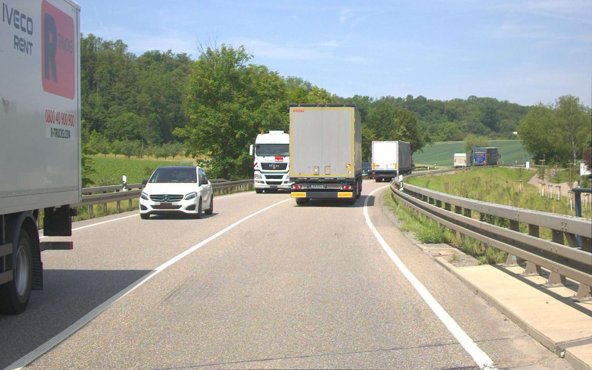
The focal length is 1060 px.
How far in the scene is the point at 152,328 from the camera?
1033cm

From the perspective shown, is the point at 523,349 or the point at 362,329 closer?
the point at 523,349

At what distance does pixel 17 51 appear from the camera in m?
10.3

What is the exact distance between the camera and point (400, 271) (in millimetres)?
15838

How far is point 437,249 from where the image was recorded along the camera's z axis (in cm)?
1947

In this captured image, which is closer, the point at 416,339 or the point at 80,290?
the point at 416,339

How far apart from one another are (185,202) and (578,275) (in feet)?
72.3

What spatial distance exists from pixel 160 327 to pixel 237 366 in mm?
2243

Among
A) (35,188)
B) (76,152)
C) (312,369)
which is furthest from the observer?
(76,152)

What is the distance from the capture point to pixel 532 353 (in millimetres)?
8905

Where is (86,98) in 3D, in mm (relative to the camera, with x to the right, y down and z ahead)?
(-2627, -1033, 13342)

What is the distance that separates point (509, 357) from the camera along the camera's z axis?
28.6 ft

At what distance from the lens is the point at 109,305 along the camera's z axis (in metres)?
11.6

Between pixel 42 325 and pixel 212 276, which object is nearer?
pixel 42 325

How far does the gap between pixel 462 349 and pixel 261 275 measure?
6214 mm

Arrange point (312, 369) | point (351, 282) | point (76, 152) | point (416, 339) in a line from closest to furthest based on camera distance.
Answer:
point (312, 369), point (416, 339), point (76, 152), point (351, 282)

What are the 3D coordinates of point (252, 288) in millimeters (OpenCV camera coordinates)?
(-533, 1358, 13452)

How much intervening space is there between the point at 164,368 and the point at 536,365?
293cm

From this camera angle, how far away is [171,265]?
16.2 m

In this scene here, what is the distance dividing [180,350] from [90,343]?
2.86 feet

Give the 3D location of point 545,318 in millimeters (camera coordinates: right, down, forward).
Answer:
(2427, 1314, 10196)

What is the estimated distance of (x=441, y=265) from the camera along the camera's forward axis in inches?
672

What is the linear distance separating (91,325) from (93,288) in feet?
9.69
